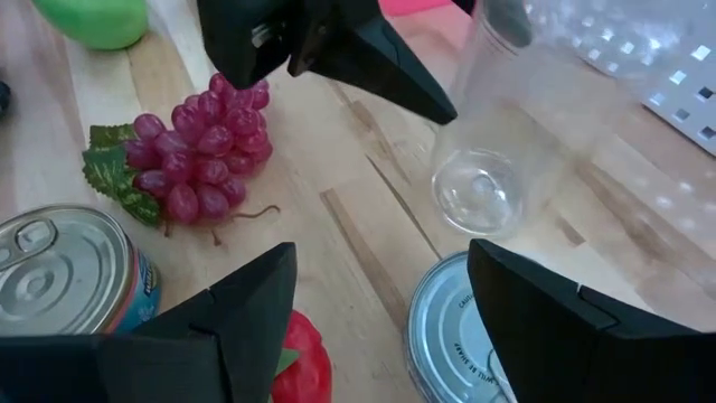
| the red tomato at x=302, y=384 up/down from approach axis (gripper frame) (cm; positive means up) | -5 |
| claw tip to the green apple at x=103, y=22 distance (cm) | 31 |
| the red tomato at x=302, y=384 left-right offset (cm; use signs: + is right) | -3 |
